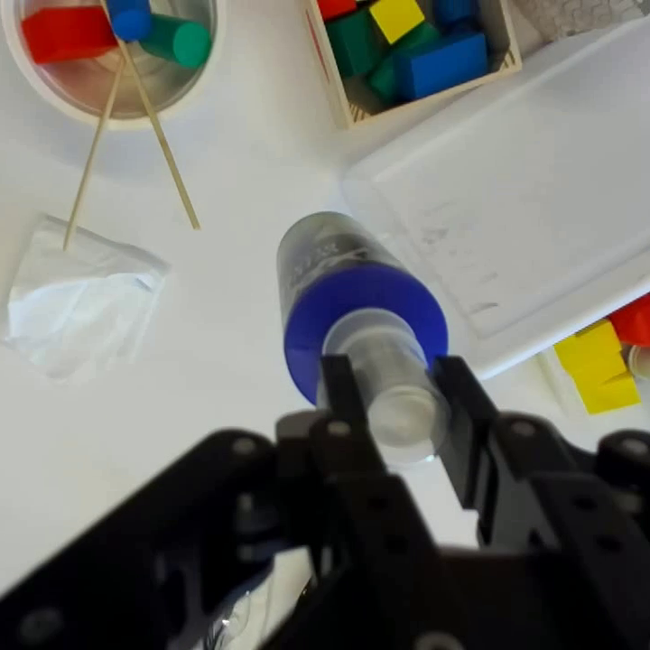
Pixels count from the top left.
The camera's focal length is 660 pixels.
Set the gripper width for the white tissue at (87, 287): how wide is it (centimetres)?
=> 11.3 centimetres
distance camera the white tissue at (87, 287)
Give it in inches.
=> 21.5 inches
